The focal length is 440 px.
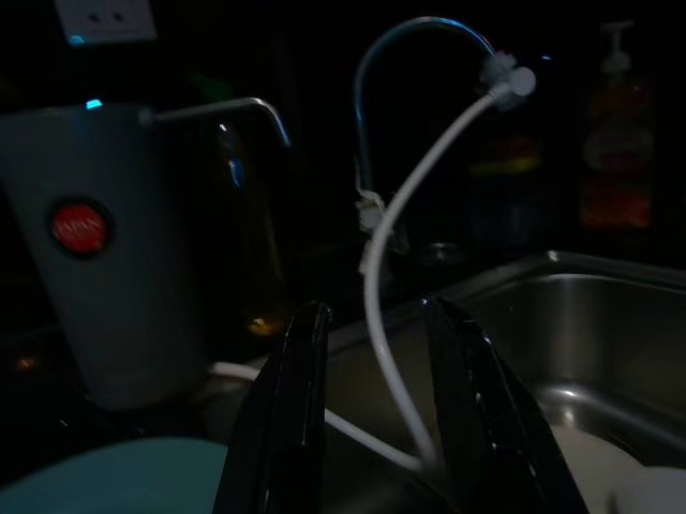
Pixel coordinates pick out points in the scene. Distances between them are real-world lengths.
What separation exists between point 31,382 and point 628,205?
776 mm

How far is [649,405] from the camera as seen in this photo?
1.766 feet

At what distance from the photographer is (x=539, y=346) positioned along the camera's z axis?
1.954 feet

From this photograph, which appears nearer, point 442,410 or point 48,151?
point 442,410

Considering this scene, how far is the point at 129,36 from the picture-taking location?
44.4 cm

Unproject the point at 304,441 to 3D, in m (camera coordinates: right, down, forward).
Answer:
(-0.006, 0.029, 0.066)

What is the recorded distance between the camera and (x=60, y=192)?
12.56 inches

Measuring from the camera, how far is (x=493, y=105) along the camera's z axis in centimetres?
46.5

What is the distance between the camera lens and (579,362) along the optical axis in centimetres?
59.0

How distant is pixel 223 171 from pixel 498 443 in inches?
16.22

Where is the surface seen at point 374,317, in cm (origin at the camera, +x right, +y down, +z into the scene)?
(2.3, 5.2, 34.8)

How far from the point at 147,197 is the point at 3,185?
0.103m

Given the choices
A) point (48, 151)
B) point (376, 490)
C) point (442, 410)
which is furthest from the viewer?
point (376, 490)

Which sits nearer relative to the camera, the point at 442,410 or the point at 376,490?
the point at 442,410

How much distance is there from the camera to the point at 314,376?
7.7cm

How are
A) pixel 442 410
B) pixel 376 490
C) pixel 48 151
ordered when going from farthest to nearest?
pixel 376 490 → pixel 48 151 → pixel 442 410

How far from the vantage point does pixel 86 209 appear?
0.325 metres

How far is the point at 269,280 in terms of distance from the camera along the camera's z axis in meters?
0.473

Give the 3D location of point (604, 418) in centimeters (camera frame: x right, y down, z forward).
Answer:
(34.1, 21.8, 56.6)

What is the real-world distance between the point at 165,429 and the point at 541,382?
501mm

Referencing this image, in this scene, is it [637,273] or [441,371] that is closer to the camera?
[441,371]

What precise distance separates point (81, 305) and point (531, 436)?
0.367 m

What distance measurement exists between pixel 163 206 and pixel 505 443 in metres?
0.354
